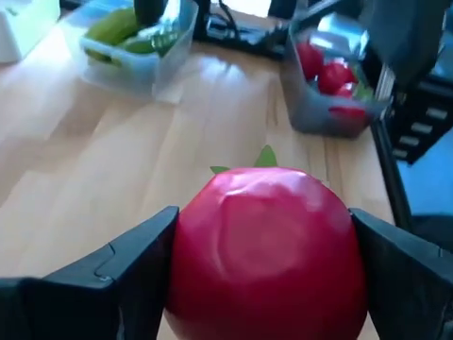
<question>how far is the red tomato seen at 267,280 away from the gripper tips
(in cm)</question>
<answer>3.5 centimetres</answer>
